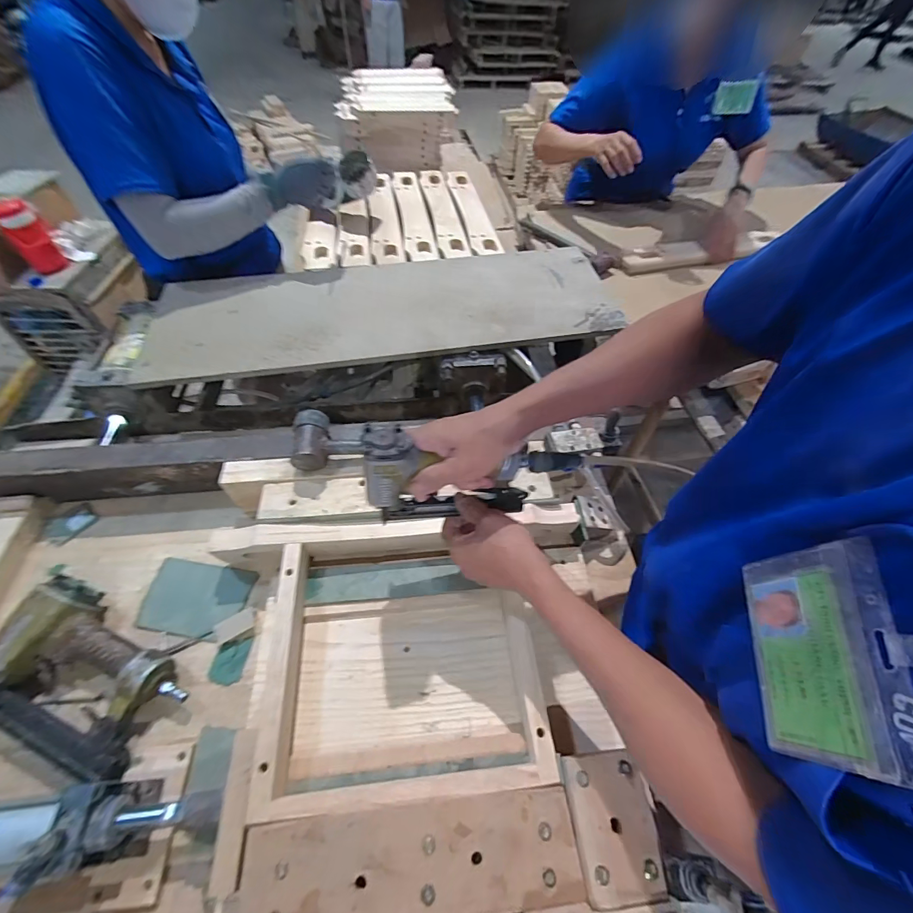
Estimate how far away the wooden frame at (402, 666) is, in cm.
48.3
